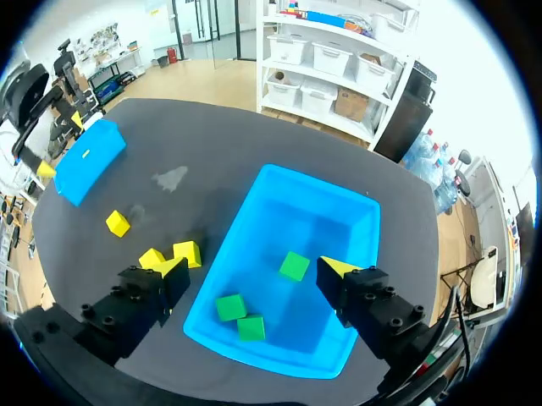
Prompt: Range to the surface at <259, 295> in inches?
Response: 8.2 inches

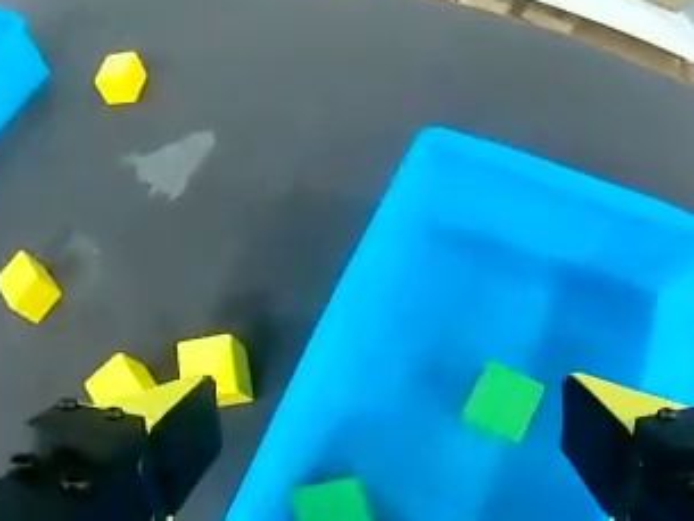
Prompt: Range to the surface at <640, 365> in inches?
Response: 8.7 inches

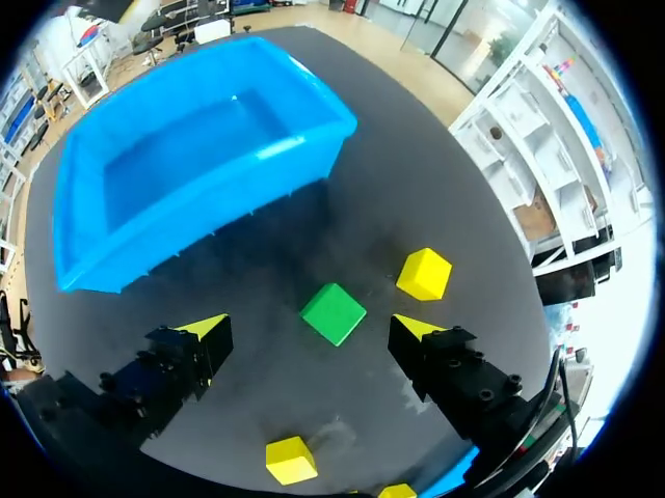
Prompt: Range to the surface at <437, 72> in inches?
Response: 64.7 inches

